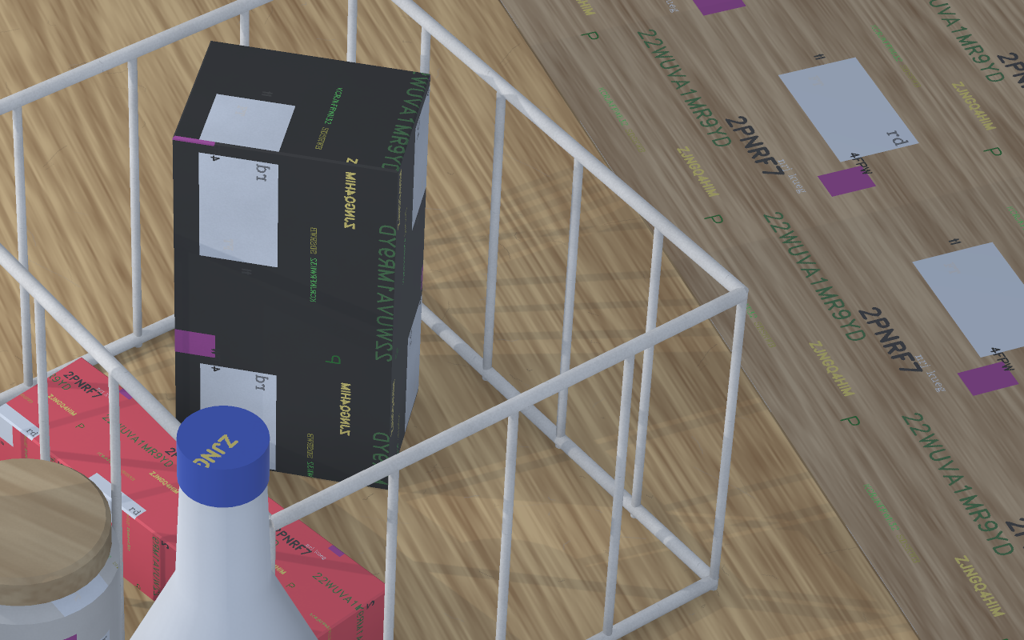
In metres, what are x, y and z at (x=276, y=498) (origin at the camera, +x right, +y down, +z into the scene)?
(-0.098, 0.074, 1.841)

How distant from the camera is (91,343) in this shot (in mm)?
1665

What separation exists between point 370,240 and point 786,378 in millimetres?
1194

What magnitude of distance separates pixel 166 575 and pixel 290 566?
2.15 inches

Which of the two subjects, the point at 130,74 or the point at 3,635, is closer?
the point at 3,635

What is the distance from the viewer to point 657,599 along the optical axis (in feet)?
5.925

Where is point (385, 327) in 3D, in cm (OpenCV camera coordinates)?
(-5.1, 0.3, 178.6)

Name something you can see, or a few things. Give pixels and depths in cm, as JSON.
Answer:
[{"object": "box", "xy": [302, 252], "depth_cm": 176.8}]

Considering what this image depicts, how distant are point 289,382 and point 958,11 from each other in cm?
149.2

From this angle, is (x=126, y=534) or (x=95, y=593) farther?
(x=126, y=534)

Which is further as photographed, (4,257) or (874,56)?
(874,56)

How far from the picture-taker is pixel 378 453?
183.3 cm

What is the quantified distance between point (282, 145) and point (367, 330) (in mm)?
93

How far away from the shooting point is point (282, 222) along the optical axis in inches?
69.27

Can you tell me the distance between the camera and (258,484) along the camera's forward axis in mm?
1431

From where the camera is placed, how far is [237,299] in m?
1.791

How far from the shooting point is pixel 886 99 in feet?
10.328

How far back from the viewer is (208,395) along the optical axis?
1.830 meters
